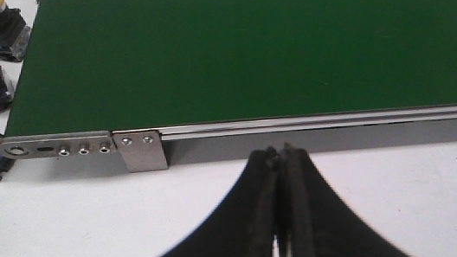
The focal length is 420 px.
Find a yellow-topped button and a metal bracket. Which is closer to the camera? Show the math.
Yellow-topped button: at (7, 22), depth ≈ 40.4 cm
Metal bracket: at (139, 148), depth ≈ 33.9 cm
Comparison: 33.9 < 40.4
Closer: metal bracket
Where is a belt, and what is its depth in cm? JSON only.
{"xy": [286, 51], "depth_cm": 37.7}
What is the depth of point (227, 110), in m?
0.338
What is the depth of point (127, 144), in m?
0.329
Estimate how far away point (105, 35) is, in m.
0.371
